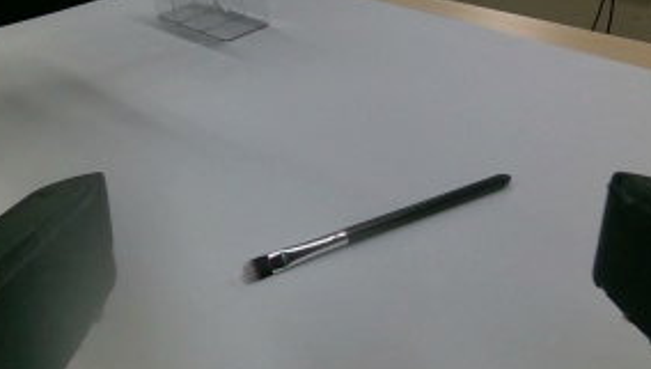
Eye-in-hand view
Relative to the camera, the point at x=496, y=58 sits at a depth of 0.41 m.
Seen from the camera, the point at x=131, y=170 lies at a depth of 0.31 m.
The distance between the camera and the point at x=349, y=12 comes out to 0.51 m.
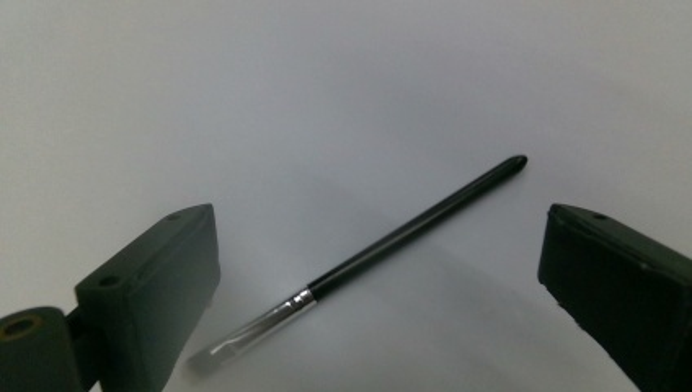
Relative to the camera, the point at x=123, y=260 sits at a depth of 0.07 m.
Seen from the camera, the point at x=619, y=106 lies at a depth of 0.16 m.
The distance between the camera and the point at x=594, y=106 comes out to 0.16 m.
